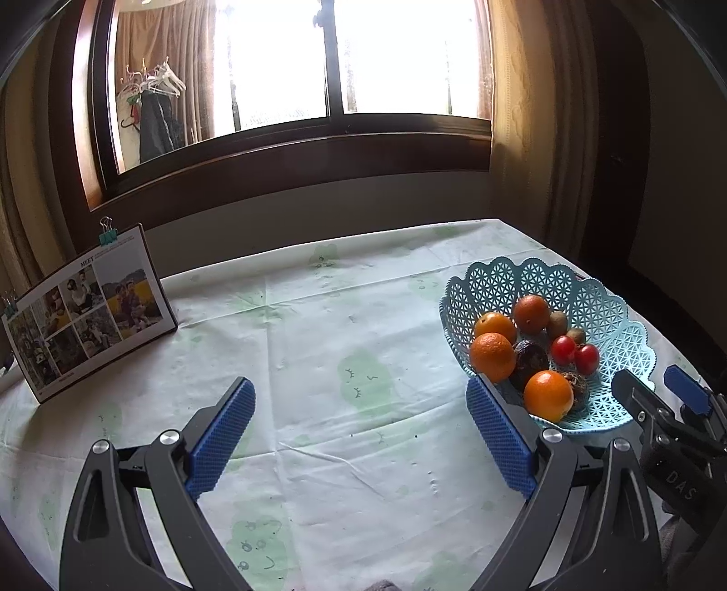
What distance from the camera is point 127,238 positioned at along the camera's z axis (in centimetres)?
24.8

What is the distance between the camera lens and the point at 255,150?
565 mm

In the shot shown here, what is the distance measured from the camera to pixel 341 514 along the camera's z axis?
0.142 m

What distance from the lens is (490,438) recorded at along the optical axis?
0.082 m

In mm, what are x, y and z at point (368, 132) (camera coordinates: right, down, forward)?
(23, -485, 700)

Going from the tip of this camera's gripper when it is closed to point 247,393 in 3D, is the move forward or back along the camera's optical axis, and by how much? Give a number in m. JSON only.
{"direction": "back", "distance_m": 0.029}

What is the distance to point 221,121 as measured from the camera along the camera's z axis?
4.842 feet

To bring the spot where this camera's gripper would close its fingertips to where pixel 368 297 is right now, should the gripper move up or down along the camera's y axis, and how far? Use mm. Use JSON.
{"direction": "up", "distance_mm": 39}

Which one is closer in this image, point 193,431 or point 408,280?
point 193,431

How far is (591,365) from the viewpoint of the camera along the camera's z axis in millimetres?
189

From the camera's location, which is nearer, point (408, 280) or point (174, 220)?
point (408, 280)

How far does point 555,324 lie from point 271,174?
64.2 centimetres

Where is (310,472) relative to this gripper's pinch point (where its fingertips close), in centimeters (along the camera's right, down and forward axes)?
(-3.5, 8.6, 3.8)

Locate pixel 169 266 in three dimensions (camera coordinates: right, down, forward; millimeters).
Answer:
(-507, -91, 612)

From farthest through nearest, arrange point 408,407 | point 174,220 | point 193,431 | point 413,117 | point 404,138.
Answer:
point 413,117
point 404,138
point 174,220
point 408,407
point 193,431

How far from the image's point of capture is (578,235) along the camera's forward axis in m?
0.808

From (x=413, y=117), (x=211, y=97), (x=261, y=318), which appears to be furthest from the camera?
(x=211, y=97)

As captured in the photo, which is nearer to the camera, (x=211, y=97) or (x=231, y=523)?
(x=231, y=523)

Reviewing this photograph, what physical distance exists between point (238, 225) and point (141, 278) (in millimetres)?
399

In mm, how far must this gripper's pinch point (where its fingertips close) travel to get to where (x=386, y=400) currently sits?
100

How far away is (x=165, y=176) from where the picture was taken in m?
0.522

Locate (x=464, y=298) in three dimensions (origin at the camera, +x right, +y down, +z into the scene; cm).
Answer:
(10.1, -0.3, 25.9)

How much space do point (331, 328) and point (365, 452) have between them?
0.142 m

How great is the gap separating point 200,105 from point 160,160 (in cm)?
138.8

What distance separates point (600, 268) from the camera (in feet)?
4.274

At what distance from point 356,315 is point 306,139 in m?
0.588

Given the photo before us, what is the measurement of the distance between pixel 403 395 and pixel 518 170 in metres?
0.812
